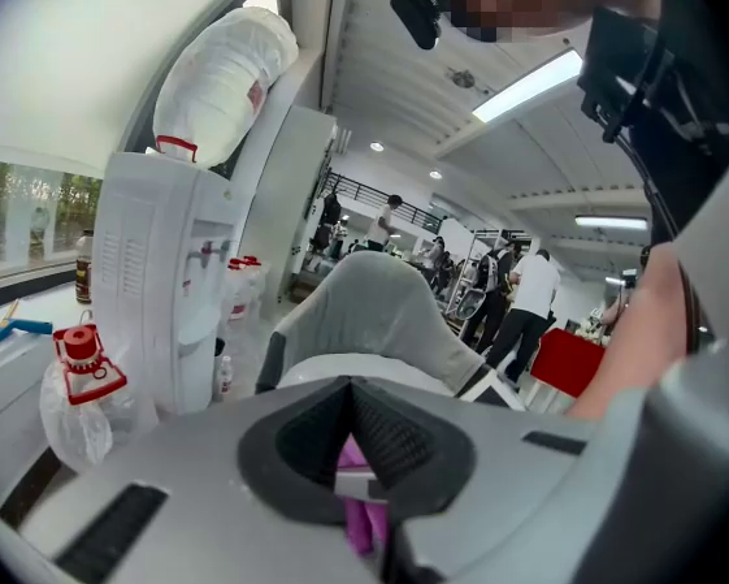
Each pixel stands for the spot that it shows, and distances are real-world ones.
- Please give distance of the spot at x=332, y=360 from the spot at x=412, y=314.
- A straight line from the spot at x=332, y=360 to the spot at x=412, y=314 would be 24.7 cm long.
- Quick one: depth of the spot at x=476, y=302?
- Measured from the camera, the spot at x=476, y=302 is 241.9 cm away.
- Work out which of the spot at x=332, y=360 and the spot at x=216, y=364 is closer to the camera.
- Between the spot at x=332, y=360 and the spot at x=216, y=364, the lens is nearest to the spot at x=332, y=360.
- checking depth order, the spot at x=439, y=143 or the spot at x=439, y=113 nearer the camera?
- Of the spot at x=439, y=143 and the spot at x=439, y=113, the lower depth value goes to the spot at x=439, y=113.
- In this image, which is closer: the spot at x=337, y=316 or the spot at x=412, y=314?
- Of the spot at x=412, y=314 and the spot at x=337, y=316, the one nearer the lens is the spot at x=337, y=316.
